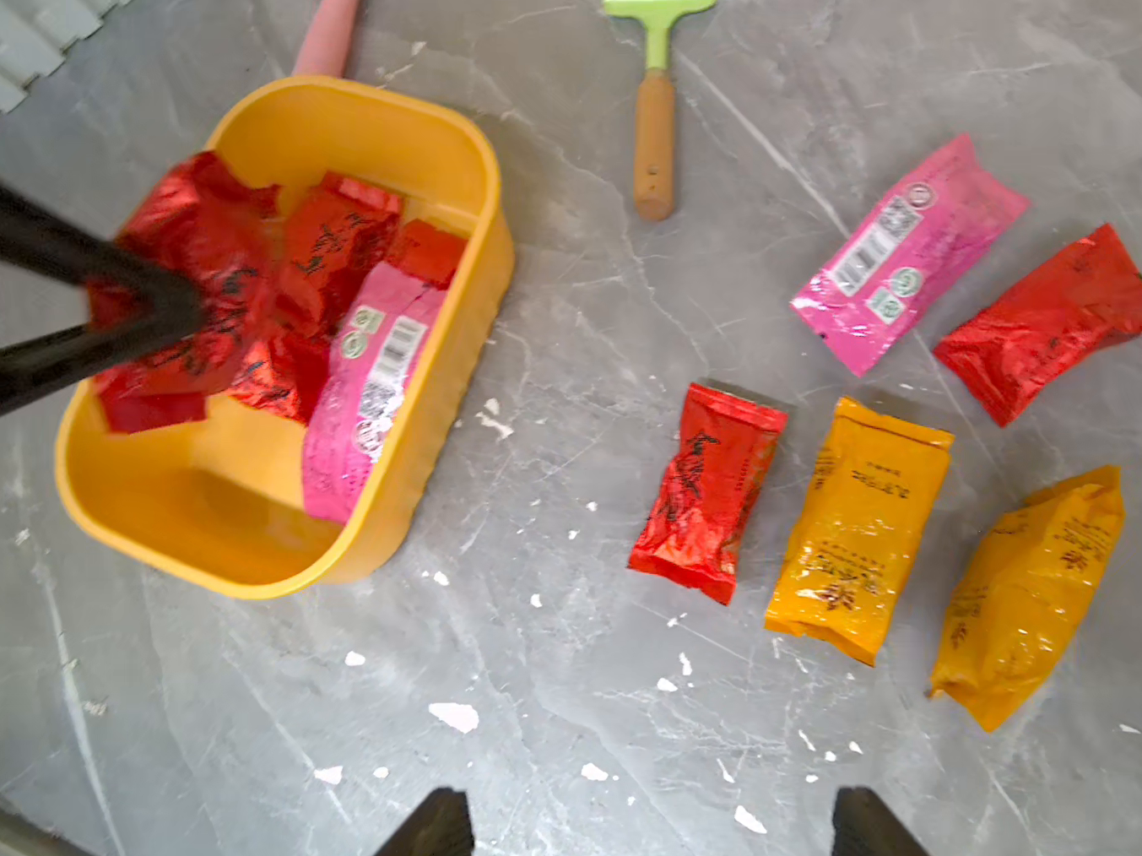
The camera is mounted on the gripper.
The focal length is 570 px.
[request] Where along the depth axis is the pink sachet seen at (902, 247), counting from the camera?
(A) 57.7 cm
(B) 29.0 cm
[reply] B
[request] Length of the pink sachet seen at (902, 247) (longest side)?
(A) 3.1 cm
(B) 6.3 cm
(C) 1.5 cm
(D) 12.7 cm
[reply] D
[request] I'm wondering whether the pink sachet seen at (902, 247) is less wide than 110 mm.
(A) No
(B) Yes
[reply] B
